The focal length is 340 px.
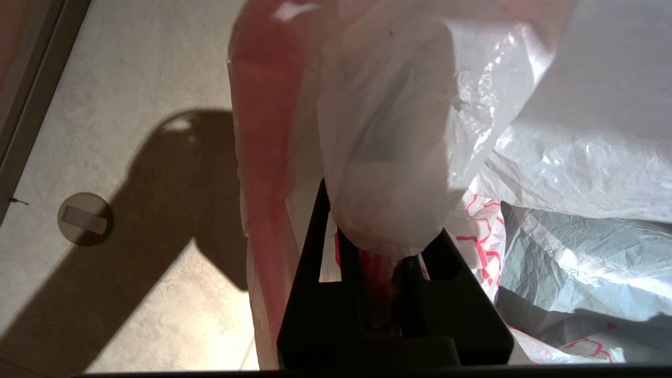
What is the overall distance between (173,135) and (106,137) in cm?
7.7

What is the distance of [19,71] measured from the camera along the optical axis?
35.3 centimetres

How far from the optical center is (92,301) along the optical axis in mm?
392

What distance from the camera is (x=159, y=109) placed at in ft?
1.258

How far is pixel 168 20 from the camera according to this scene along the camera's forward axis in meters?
0.373

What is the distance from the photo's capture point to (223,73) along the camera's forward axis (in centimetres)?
37.6

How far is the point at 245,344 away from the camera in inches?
15.55

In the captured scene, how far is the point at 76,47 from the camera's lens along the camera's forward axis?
1.251 ft

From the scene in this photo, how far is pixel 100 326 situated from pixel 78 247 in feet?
0.307

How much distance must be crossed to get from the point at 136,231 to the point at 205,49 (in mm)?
218

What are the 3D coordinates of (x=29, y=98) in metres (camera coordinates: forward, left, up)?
(0.372, 0.332, 0.103)

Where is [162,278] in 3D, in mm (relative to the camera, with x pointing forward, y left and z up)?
(392, 198, -97)

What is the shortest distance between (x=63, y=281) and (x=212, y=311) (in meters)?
0.174

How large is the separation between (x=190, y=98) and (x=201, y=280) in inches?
8.08

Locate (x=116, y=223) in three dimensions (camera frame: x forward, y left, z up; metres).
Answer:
(0.391, 0.250, -0.034)

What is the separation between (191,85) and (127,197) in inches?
5.76

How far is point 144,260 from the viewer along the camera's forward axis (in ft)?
1.286

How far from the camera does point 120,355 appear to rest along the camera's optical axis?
39.3 cm
